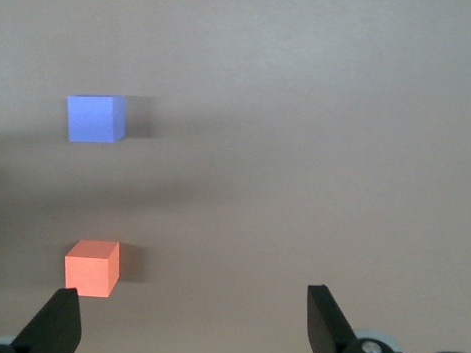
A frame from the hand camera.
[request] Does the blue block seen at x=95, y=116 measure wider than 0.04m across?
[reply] yes
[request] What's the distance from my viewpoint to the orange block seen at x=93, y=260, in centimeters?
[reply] It's 54.8cm away.
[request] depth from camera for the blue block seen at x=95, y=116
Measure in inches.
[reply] 19.9in, roughly.
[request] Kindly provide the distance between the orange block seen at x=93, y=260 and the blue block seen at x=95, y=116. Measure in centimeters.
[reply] About 20.6cm.
